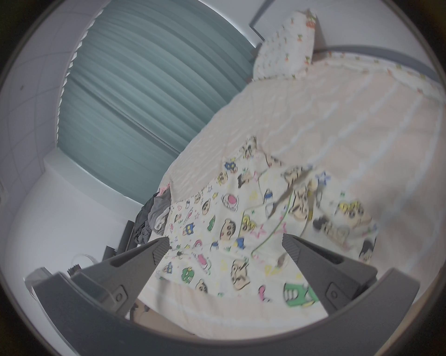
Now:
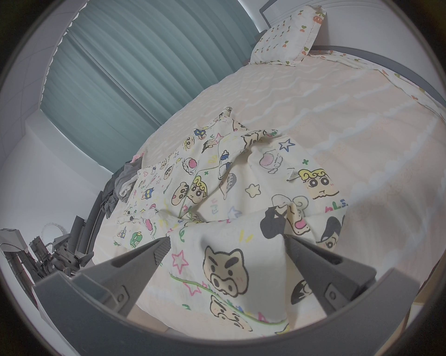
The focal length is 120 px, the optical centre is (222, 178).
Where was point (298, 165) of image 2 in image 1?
[336, 198]
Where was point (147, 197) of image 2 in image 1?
[188, 232]
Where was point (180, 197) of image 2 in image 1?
[228, 234]
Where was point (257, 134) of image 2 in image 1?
[296, 173]
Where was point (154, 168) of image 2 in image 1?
[188, 202]
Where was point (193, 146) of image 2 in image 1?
[227, 181]
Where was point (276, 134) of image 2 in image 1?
[312, 169]
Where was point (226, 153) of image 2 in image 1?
[269, 192]
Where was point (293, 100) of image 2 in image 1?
[316, 124]
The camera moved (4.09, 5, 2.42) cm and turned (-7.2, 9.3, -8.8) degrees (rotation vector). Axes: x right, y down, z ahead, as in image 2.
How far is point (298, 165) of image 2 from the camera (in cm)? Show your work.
Match in image 1: (336, 198)
Lens distortion: too large to triangulate
Depth ≈ 13.5 cm
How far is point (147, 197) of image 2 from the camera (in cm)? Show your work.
Match in image 1: (188, 232)
Lens distortion: too large to triangulate
Depth ≈ 33.1 cm
